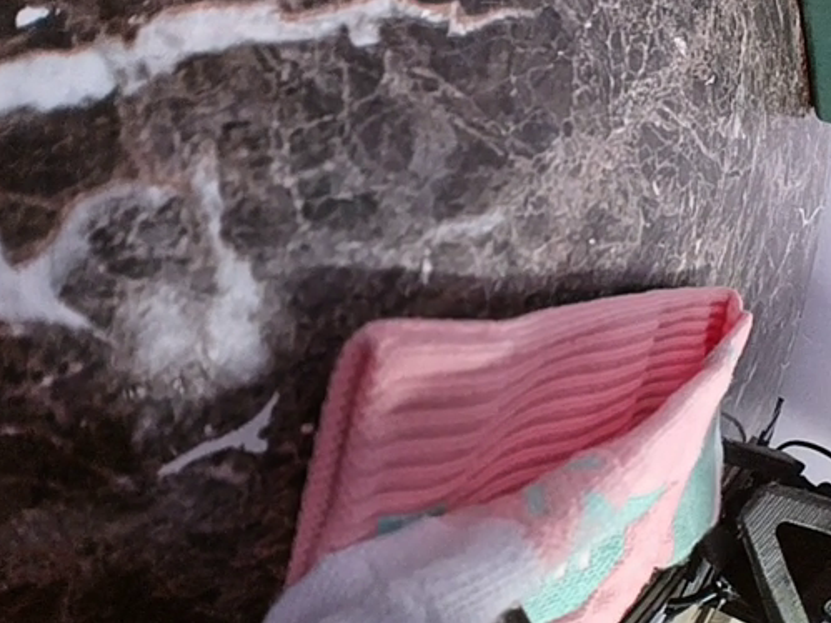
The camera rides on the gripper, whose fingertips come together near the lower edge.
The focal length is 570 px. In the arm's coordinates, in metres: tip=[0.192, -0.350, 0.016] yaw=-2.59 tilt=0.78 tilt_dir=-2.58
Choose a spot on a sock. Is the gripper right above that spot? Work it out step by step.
Sock: at (528, 407)
Going straight down, the gripper lands at: (389, 565)
Gap right in the picture ≈ 0.032 m
Gap up in the picture ≈ 0.022 m
Picture right, in the arm's axes = (cos(yaw), sin(yaw)) = (cos(-2.59), sin(-2.59)) = (-0.852, -0.524)
Picture up, in the arm's axes = (-sin(yaw), cos(yaw)) = (0.524, -0.852)
Move = gap right × picture right + gap up × picture up = 0.032 × (-0.852, -0.524) + 0.022 × (0.524, -0.852) = (-0.016, -0.036) m
Goal = tip + move = (0.192, -0.350) + (-0.016, -0.036) = (0.176, -0.386) m
Length of the move = √((-0.016)² + (-0.036)²) = 0.039 m
Lined up (within 0.02 m)? 0.039 ≥ 0.02, so no
